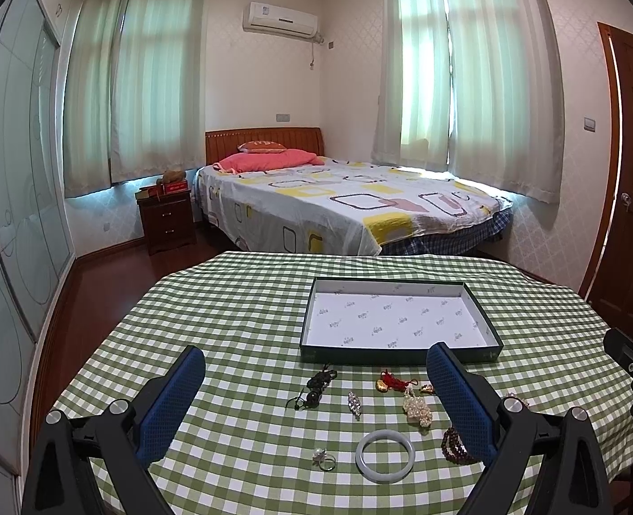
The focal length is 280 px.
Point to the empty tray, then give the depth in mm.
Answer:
(398, 319), 491 mm

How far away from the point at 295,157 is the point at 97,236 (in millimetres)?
2000

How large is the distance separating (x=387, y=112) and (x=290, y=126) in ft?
3.825

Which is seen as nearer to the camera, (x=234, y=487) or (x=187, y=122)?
(x=234, y=487)

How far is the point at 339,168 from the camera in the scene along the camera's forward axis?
2.211 m

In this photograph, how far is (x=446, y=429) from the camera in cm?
27.1

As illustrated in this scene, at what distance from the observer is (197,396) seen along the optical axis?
32.3 cm

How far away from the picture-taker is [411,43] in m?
1.671

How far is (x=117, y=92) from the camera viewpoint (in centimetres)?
153.0

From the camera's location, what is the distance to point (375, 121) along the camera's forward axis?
7.800 feet

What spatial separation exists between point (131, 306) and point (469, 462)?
1.720m

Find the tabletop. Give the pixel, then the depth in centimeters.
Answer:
(231, 311), 51.7 centimeters

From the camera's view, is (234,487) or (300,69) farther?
(300,69)

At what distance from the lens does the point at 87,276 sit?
65.70 inches

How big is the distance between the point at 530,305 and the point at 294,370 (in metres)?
0.563

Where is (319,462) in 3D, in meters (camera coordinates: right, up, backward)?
(0.003, -0.227, -0.245)

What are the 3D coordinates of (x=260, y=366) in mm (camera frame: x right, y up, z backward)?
(-86, -164, -388)

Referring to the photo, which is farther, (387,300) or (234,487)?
(387,300)

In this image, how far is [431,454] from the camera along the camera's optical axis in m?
0.241
